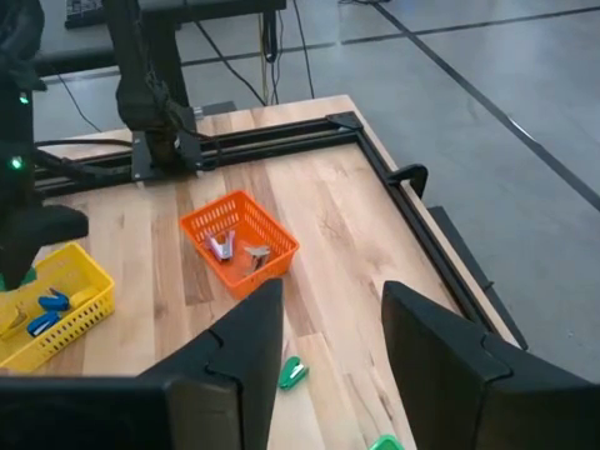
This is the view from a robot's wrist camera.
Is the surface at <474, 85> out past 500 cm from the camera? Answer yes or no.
No
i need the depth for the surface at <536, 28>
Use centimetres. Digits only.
329.8
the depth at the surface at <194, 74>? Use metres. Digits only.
2.792
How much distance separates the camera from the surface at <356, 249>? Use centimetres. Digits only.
62.4
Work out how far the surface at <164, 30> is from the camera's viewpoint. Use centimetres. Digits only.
92.4
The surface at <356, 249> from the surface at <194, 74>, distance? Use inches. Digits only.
100.6
